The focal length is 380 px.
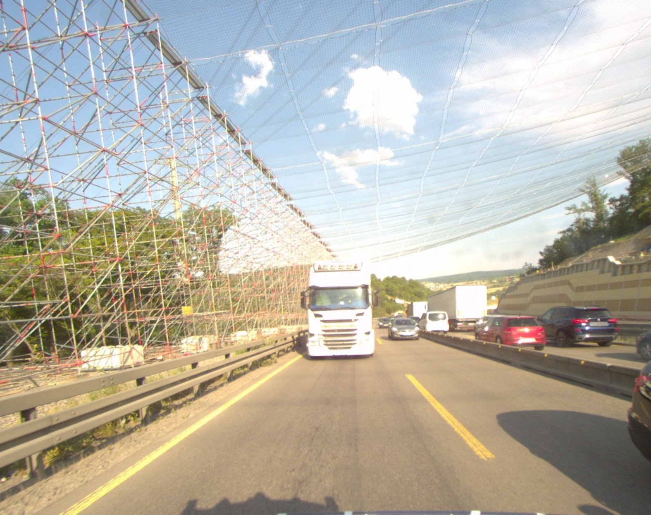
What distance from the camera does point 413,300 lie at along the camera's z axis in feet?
213

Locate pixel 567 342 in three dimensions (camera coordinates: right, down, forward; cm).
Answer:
(997, 343, 1450)

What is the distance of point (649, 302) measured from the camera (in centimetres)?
6695

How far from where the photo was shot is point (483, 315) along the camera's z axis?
31.1 m

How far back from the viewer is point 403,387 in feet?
26.7

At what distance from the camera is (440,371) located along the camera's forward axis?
10365 millimetres

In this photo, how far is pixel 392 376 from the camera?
32.5 ft

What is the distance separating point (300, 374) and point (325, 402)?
4.02 meters

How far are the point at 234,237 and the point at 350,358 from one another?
21.0 metres

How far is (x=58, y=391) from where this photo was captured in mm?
11013

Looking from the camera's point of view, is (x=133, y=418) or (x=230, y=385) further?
(x=230, y=385)

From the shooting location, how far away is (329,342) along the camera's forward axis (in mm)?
13126

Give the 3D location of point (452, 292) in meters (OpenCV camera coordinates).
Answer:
(11.52, 3.14, 33.25)

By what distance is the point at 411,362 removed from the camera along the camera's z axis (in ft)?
41.9

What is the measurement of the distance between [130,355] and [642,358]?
17.2 m

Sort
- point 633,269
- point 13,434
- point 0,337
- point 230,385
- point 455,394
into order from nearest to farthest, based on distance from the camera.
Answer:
point 13,434 < point 455,394 < point 230,385 < point 0,337 < point 633,269

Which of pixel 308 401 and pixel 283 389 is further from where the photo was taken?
pixel 283 389

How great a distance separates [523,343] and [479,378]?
17.8ft

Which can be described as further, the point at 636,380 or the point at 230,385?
the point at 230,385

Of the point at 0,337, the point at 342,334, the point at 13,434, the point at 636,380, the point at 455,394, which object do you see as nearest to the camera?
the point at 636,380

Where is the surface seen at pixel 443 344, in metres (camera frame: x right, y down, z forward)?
(6.39, 4.69, 19.46)

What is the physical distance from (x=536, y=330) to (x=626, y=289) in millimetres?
81888

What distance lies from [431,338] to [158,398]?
19.9m
